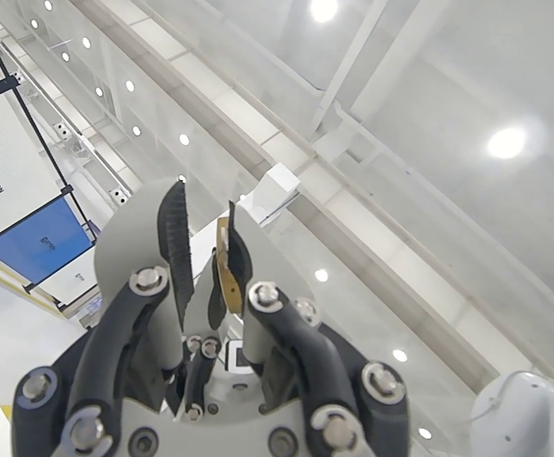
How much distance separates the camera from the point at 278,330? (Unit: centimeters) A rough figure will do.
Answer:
9 cm.
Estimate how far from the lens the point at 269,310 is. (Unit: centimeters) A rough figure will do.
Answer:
9 cm.
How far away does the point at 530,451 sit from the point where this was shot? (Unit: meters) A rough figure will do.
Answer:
0.42 m.
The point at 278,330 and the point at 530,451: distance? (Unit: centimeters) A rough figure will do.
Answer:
51 cm.
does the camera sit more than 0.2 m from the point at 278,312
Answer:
Nope.
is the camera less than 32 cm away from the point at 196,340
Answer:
Yep.
